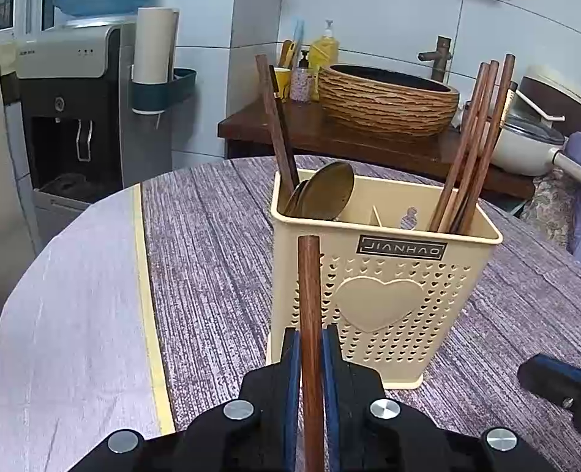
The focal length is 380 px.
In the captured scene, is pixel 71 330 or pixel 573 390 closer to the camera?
pixel 573 390

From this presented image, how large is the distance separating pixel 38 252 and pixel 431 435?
1.17 m

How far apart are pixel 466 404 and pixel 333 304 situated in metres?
0.16

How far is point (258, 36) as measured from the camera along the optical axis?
0.99 metres

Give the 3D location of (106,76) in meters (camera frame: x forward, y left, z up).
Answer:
(0.648, 0.377, 0.323)

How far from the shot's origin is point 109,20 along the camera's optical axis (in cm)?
67.0

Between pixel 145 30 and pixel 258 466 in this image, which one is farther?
pixel 145 30

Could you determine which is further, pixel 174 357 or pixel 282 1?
pixel 282 1

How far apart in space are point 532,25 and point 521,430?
49.44 inches

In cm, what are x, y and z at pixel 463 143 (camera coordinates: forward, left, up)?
(24.9, -12.6, 6.8)

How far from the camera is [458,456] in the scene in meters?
0.06

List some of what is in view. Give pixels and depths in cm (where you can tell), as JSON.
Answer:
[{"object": "woven basket", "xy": [389, 99], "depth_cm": 78.9}, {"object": "cream utensil holder", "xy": [382, 295], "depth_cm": 22.7}, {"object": "water dispenser", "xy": [82, 105]}, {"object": "round table", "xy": [199, 270], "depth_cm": 39.3}, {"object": "gold spoon", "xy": [324, 191], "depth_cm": 22.7}, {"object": "brown wooden chopstick", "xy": [309, 295], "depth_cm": 11.9}]

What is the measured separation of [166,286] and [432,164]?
2.164 ft

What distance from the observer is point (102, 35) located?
1.962 ft

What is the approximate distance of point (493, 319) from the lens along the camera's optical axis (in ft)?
1.20

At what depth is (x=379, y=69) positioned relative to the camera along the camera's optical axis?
3.500 ft

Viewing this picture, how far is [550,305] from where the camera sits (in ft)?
1.28

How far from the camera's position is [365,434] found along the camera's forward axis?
7.1cm
